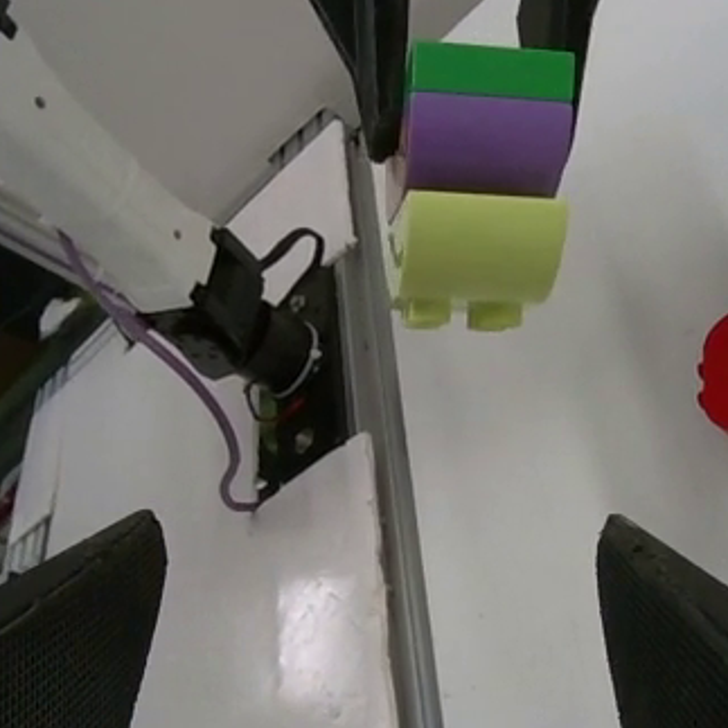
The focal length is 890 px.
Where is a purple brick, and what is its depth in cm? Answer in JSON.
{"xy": [490, 145], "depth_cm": 17.2}
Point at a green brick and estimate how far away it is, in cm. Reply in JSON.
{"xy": [440, 66], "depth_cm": 16.7}
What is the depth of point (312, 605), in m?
0.594
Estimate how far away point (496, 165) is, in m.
0.174
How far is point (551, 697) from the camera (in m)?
0.440
